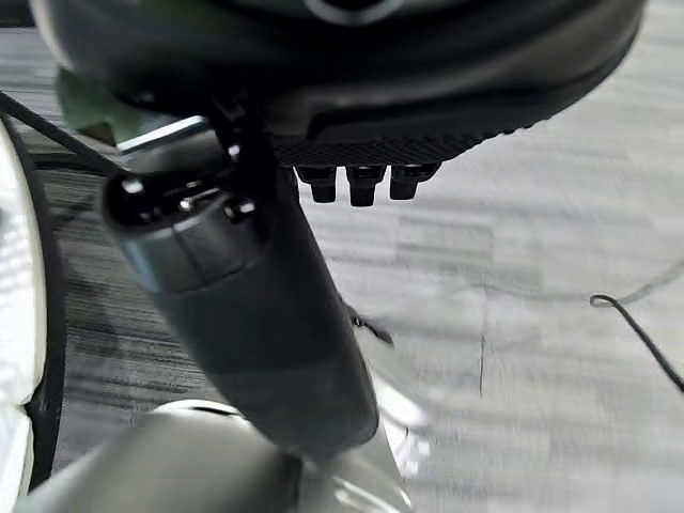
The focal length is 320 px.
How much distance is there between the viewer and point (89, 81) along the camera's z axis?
0.162 feet

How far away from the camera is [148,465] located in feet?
0.372

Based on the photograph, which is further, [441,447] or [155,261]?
[441,447]

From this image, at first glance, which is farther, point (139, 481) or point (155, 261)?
point (139, 481)

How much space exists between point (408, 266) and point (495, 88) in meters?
0.607

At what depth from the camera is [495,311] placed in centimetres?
62.2

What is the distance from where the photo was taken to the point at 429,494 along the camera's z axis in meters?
0.577

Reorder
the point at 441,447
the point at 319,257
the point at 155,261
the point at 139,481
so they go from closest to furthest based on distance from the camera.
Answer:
1. the point at 155,261
2. the point at 319,257
3. the point at 139,481
4. the point at 441,447

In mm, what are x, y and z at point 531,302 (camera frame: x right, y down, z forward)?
(365, 68, 620)

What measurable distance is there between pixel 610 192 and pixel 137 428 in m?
0.838

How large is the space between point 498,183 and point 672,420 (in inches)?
21.04

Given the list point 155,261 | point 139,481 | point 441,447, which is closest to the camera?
point 155,261

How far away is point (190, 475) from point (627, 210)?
2.737 feet

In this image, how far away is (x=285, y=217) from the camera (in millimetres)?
62

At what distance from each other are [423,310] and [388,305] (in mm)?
69

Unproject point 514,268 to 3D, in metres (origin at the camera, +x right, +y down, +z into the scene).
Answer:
(0.339, 0.003, 0.633)

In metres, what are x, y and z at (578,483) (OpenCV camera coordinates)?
(0.419, 0.382, 0.567)

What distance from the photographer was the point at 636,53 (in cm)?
70.4

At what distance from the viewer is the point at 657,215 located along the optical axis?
63.3 centimetres

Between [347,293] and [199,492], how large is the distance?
538 millimetres

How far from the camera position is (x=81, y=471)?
4.38 inches

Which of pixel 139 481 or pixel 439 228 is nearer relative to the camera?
pixel 139 481

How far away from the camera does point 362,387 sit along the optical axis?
0.096 m
